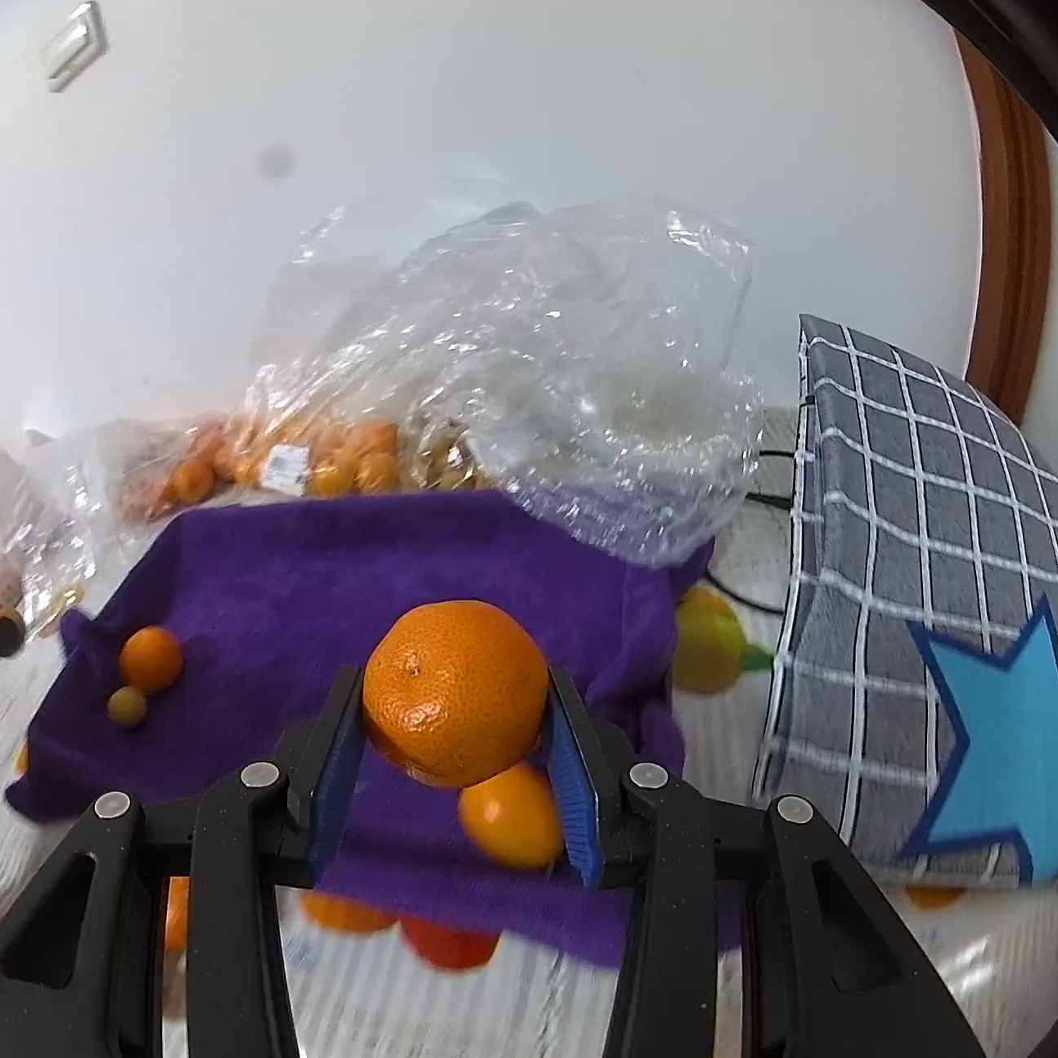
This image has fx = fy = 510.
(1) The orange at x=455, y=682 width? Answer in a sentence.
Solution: The real width of the orange at x=455, y=682 is roughly 1.5 inches.
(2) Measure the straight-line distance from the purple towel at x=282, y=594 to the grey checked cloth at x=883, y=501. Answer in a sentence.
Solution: As the crow flies, the purple towel at x=282, y=594 to the grey checked cloth at x=883, y=501 is 13.9 inches.
